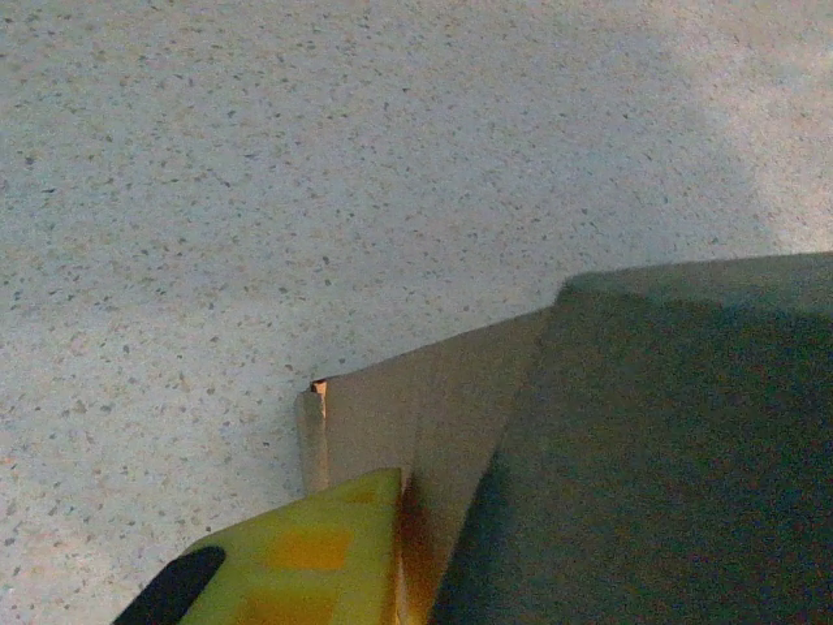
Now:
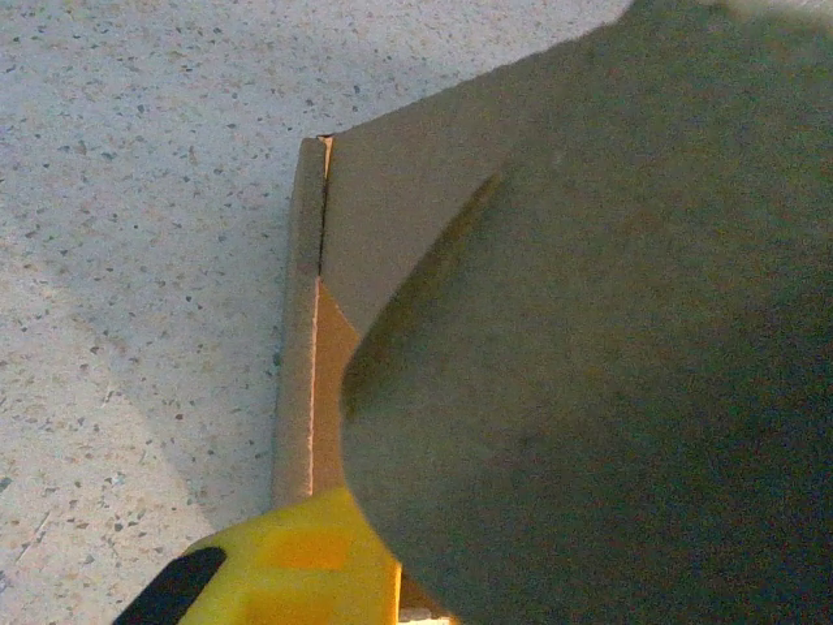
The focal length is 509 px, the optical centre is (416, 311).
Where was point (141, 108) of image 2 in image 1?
[126, 348]
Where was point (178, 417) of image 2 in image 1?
out of view
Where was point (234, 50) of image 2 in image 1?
[202, 256]
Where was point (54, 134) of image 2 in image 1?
[52, 403]
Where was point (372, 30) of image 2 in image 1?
[331, 189]
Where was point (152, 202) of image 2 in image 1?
[157, 442]
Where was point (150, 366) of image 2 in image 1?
hidden
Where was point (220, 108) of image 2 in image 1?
[200, 324]
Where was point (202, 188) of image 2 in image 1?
[199, 413]
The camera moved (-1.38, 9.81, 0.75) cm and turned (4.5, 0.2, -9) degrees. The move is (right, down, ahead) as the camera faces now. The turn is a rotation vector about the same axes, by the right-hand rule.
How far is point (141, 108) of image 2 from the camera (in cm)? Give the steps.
In image 1: (126, 348)
Lens distortion: small
With the camera's turn undone = (126, 348) rotated by (-4.5, -0.2, 9) degrees = (117, 342)
Parallax in y = 342 - 108 = 234 px
Pixels from centre = 342 - 311 = 31 px
Depth = (focal length * move down - pixels from centre * move ahead) / parallax = (509 * 9.81 - 31 * 0.75) / 234 = (4993.29 - 23.25) / 234 = 4970.04 / 234 = 21.2 cm
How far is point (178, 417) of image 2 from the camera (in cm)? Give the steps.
In image 1: out of view, so can't triangulate
Depth ~ 18.6 cm
